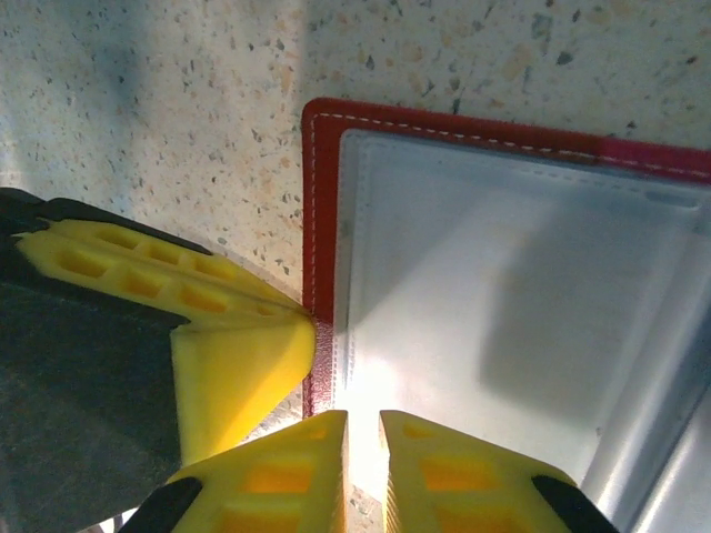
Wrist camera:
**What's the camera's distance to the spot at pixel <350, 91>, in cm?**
9.3

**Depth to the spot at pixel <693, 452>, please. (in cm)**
6.7

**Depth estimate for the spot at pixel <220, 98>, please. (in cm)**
11.8

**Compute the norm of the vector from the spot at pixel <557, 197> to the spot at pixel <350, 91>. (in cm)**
4.9

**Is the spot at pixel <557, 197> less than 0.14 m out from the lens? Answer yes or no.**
yes

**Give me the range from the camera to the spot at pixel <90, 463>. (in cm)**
8.0

